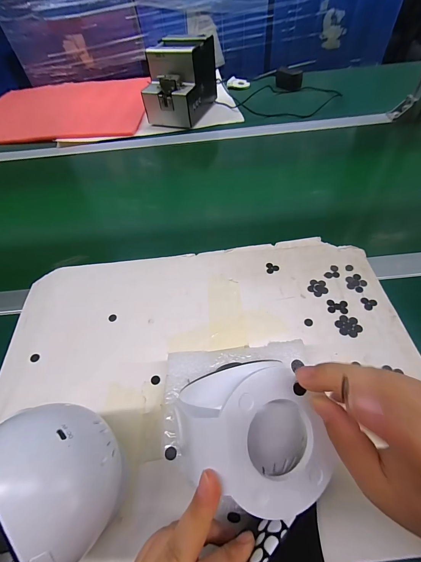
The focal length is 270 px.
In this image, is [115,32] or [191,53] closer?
[191,53]

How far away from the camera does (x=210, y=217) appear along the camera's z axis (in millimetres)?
1263

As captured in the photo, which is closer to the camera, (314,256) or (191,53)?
(314,256)

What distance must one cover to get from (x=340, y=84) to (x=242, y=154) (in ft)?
1.334

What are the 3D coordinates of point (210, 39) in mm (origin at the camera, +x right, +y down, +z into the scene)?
(0, -588, 659)

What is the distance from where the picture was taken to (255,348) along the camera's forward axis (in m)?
0.289

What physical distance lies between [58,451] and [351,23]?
129.6 cm

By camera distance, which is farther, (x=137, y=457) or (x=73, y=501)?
(x=137, y=457)

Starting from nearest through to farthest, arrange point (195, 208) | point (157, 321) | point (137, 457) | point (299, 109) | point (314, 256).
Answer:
point (137, 457)
point (157, 321)
point (314, 256)
point (299, 109)
point (195, 208)

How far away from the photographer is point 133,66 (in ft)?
3.022

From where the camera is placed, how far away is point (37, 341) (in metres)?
0.352

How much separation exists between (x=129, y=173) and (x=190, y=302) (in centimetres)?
97.7

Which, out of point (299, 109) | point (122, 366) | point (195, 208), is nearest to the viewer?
point (122, 366)

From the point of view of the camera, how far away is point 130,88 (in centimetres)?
85.4

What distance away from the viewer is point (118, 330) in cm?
35.7

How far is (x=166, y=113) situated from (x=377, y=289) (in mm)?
631

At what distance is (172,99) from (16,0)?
60.4 centimetres

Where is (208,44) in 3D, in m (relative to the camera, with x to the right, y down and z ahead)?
(-0.005, -0.574, 0.655)

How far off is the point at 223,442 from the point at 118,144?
0.777 meters

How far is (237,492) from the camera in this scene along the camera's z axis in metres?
0.159

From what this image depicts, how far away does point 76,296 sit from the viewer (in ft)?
1.270

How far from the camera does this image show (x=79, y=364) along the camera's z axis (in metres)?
0.333

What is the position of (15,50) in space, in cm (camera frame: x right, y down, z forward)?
(-62.6, -73.9, 86.6)
